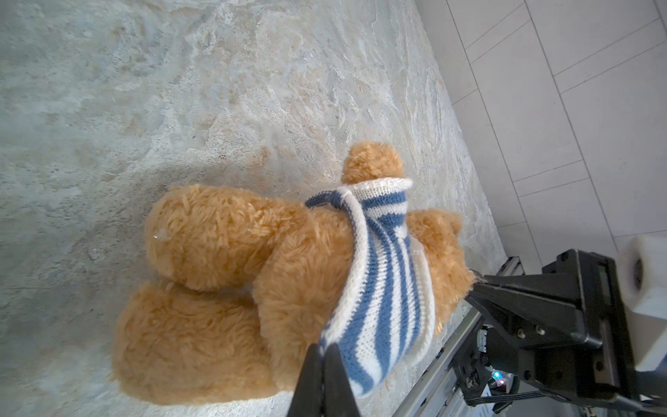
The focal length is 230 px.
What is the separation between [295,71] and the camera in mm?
307

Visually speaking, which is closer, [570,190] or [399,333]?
[399,333]

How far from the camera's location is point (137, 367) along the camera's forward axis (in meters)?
0.128

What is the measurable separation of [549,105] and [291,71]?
572 millimetres

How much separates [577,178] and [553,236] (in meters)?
0.131

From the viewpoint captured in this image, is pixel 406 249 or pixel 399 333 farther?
pixel 406 249

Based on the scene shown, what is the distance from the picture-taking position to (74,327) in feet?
0.493

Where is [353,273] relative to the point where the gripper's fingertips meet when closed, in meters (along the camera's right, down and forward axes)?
(0.016, -0.028, 0.016)

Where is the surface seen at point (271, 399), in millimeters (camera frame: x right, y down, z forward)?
(-44, 146, 206)

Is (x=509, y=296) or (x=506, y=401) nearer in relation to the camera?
(x=509, y=296)

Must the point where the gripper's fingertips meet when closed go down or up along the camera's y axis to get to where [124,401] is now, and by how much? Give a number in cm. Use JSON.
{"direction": "down", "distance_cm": 6.2}

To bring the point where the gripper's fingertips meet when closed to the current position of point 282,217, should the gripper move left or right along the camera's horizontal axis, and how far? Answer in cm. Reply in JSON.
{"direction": "left", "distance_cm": 2.2}

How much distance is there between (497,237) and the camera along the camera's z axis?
0.570 metres

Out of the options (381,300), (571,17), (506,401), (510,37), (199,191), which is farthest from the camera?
(510,37)

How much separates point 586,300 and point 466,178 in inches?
16.74

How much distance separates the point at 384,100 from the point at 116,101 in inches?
14.62

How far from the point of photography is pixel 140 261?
176 millimetres

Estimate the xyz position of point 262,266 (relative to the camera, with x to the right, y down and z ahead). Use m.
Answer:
(-0.035, 0.024, 0.137)

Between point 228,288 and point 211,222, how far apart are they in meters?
0.041

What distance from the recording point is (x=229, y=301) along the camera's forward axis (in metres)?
0.146

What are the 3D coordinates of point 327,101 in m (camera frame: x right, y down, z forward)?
(0.008, -0.160, 0.329)

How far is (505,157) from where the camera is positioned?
22.82 inches

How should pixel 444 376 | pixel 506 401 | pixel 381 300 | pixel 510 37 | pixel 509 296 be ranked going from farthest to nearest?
pixel 510 37, pixel 506 401, pixel 444 376, pixel 509 296, pixel 381 300

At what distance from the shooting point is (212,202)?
0.445ft

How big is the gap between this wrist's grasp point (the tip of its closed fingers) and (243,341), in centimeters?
6.1

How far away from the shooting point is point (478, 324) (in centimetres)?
41.5

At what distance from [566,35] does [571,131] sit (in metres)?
0.176
